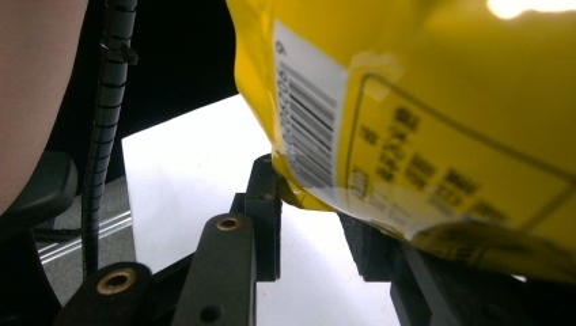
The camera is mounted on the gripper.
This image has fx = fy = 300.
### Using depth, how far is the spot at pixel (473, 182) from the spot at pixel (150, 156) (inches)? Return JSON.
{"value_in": 14}

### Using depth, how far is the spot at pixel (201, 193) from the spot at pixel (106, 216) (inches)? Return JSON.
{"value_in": 42}

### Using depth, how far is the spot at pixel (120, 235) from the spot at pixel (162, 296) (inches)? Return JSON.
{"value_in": 47}

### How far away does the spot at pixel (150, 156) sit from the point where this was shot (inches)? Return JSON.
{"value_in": 13}

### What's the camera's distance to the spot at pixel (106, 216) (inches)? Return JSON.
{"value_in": 45}

